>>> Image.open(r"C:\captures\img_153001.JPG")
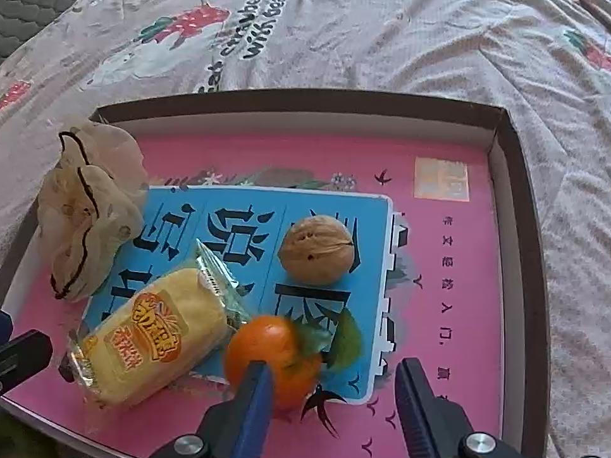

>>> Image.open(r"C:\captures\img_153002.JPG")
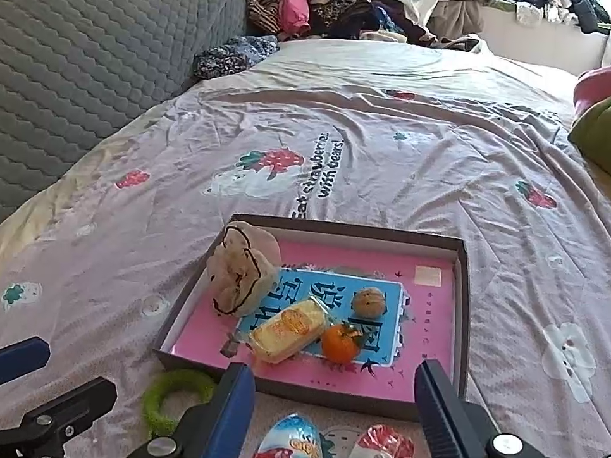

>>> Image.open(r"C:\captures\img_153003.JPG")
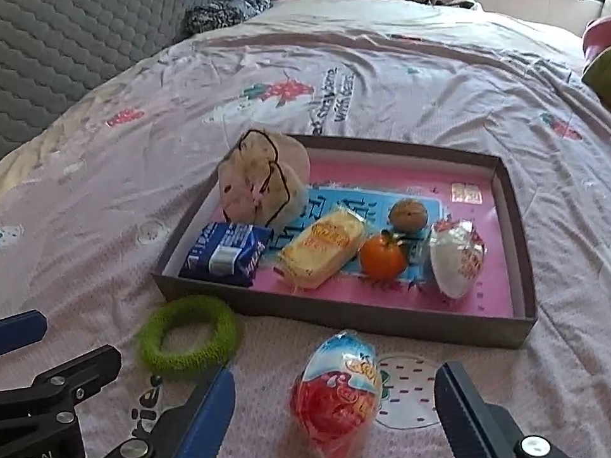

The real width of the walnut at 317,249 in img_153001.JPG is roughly 3.4 cm.
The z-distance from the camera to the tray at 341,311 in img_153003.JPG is 27.1 cm.
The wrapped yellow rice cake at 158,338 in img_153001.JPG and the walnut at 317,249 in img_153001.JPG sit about 8.1 cm from each other.
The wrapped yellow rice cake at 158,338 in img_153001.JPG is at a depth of 15.3 cm.
